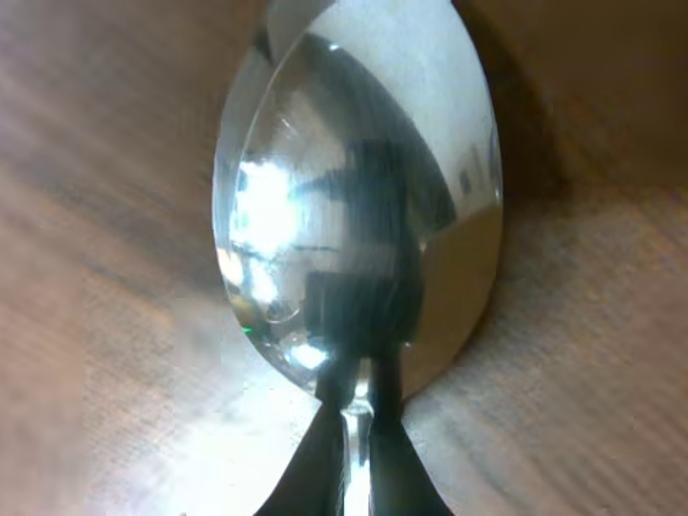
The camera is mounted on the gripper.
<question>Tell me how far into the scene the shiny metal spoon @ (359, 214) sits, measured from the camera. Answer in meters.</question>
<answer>Looks like 0.072 meters.</answer>
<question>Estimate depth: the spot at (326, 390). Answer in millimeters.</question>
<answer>The spot at (326, 390) sits about 85 millimeters away.</answer>
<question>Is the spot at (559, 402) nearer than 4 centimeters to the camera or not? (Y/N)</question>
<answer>N.</answer>
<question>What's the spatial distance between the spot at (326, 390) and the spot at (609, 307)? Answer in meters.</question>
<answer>Around 0.054 meters, point to point.</answer>
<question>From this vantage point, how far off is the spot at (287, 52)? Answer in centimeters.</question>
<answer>The depth is 6.7 centimeters.</answer>
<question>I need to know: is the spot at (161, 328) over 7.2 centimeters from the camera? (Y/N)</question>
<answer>Y.</answer>
